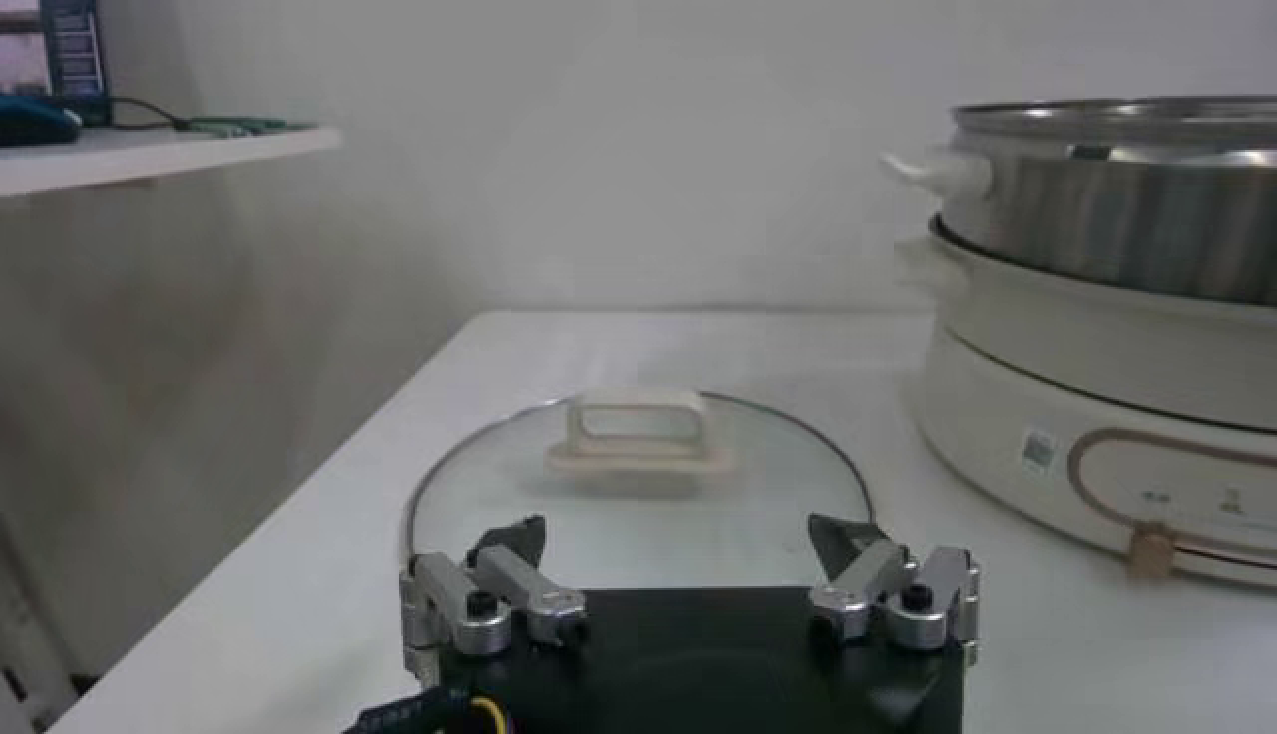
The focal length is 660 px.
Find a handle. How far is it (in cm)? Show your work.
Location: (950, 172)
Edges: (888, 173), (992, 173)
Apparent span = 992 - 888 = 104 px
Real span ≈ 5.6 cm
Distance from the camera = focal length × real span / apparent span = 660 × 5.6 / 104 = 35.5 cm
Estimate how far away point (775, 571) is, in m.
0.349
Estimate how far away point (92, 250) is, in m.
0.801
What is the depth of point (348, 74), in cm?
70.1
